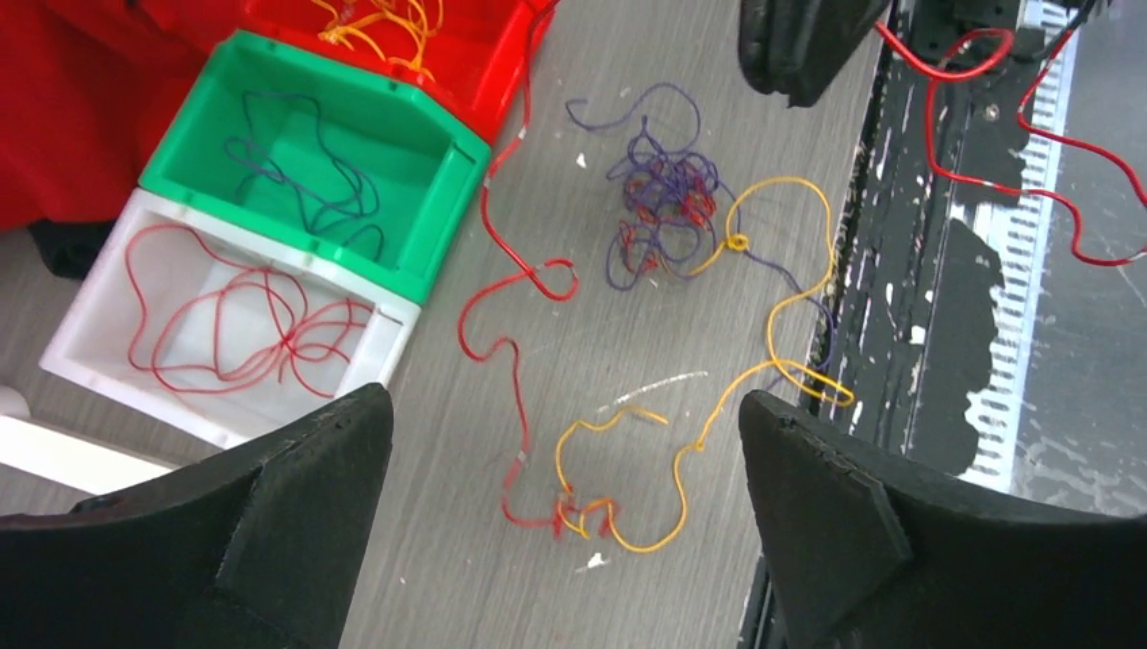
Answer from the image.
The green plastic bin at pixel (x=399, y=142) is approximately 12.0 cm in width.
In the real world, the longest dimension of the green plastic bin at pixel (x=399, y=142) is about 18.5 cm.
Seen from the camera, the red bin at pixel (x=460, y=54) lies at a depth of 45.2 cm.
